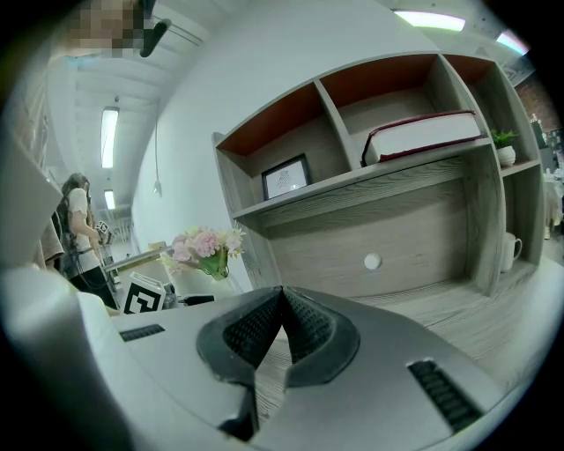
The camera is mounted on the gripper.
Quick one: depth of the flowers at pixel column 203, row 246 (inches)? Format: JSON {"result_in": 7.7}
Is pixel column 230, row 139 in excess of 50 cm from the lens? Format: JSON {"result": false}
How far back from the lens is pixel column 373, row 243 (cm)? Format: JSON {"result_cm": 31.5}
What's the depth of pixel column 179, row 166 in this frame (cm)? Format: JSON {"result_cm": 71.9}
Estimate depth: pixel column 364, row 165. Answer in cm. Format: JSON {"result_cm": 28.5}
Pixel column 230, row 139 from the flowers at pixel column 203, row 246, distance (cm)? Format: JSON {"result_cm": 29.6}
